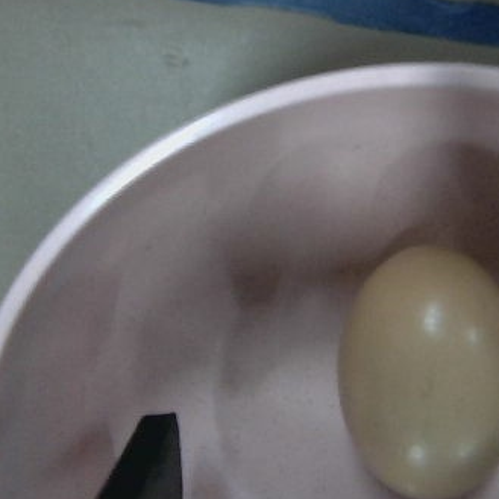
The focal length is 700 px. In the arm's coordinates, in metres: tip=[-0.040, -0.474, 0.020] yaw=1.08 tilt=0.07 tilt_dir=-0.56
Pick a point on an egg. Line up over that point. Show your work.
Egg: at (433, 375)
Where the gripper would land: (386, 430)
Offset right in the picture ≈ 0.009 m
Offset up in the picture ≈ 0.019 m
Picture right, in the arm's axes = (cos(yaw), sin(yaw)) = (cos(1.08), sin(1.08)) = (0.471, 0.882)
Picture up, in the arm's axes = (-sin(yaw), cos(yaw)) = (-0.882, 0.471)
Move = offset right · picture right + offset up · picture up = 0.009 · (0.471, 0.882) + 0.019 · (-0.882, 0.471) = (-0.013, 0.017) m
Goal = tip + move = (-0.040, -0.474) + (-0.013, 0.017) = (-0.053, -0.457) m
Length of the move = √((-0.013)² + 0.017²) = 0.021 m
Already lined up (within 0.02 m)? 0.021 ≥ 0.02, so no
